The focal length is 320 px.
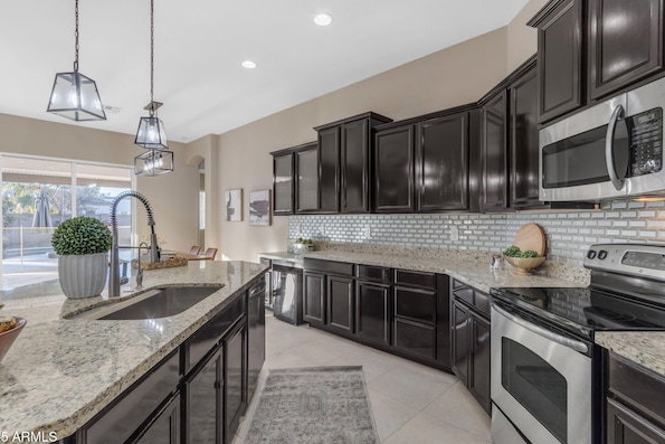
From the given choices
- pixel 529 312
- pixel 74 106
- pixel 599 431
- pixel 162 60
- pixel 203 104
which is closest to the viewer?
pixel 599 431

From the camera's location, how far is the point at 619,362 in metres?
1.17

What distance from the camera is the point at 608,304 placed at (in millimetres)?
1602

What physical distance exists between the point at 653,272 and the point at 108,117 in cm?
723

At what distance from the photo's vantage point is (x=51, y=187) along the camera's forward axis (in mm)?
5965

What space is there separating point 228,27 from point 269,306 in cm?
358

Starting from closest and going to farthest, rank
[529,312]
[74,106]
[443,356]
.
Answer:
1. [529,312]
2. [74,106]
3. [443,356]

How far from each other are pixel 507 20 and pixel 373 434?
3578 mm

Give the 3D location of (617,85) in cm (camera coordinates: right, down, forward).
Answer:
(127, -61, 144)

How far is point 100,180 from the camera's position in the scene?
21.6 feet

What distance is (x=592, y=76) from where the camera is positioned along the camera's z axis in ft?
5.20

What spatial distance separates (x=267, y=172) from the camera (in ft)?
18.8

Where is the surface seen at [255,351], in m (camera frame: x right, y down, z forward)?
(-0.58, 0.97, 2.44)

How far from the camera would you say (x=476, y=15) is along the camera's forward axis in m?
2.87

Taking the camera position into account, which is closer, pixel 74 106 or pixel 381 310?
pixel 74 106

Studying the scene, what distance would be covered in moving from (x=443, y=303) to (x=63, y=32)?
445 cm

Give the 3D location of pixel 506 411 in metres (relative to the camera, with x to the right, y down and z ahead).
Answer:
(0.99, 1.07, 1.84)

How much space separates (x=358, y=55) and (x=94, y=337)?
3.53m

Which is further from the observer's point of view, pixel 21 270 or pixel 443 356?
pixel 21 270

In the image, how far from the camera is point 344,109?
4.48 meters

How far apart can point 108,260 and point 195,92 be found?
143 inches

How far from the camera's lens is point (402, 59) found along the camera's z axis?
12.1 ft

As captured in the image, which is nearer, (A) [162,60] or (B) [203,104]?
(A) [162,60]
